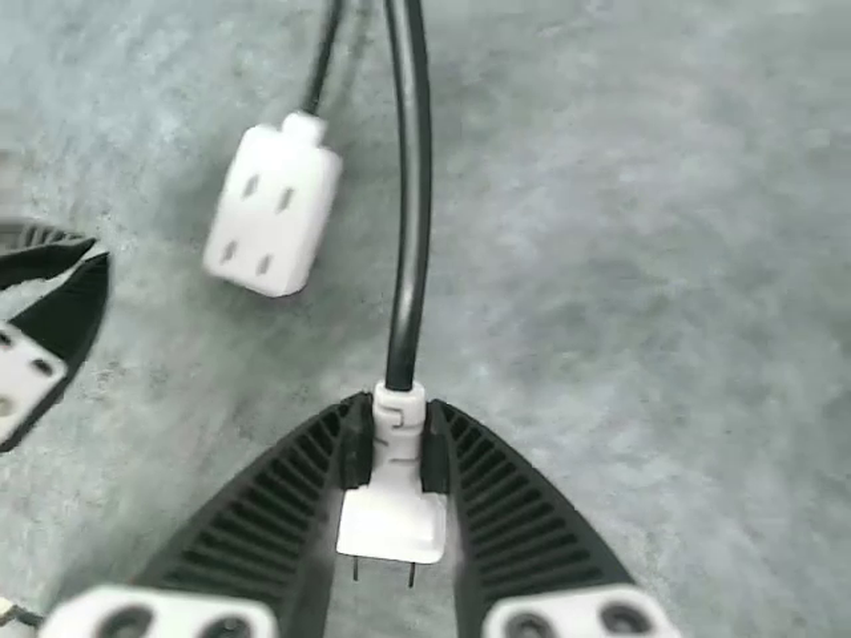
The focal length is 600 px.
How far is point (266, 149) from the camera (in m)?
0.189
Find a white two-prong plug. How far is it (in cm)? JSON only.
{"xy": [392, 499], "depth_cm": 12.8}
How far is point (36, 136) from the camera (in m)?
0.221
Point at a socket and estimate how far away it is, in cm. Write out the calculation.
Pixel: (274, 213)
Edge pixels: (249, 289), (302, 113)
Span in the image = sqrt((302 - 249)^2 + (289 - 113)^2) = 184 px
Actual span: about 5.9 cm
Distance from the camera = focal length * actual span / span in the image = 600 * 5.9 / 184 = 19.2 cm
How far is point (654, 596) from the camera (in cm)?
20.9
